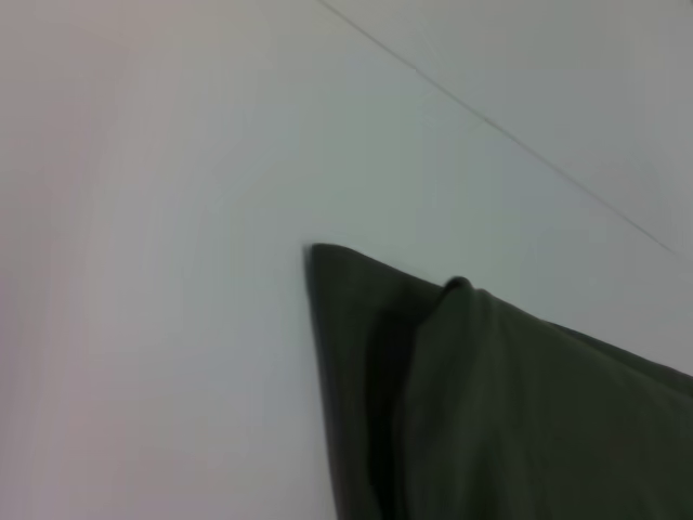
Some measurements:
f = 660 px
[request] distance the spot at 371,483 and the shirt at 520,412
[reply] 3.1in
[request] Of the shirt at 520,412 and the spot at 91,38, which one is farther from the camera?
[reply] the shirt at 520,412
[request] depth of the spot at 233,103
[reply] 9.7in
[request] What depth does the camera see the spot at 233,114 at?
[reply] 9.5in
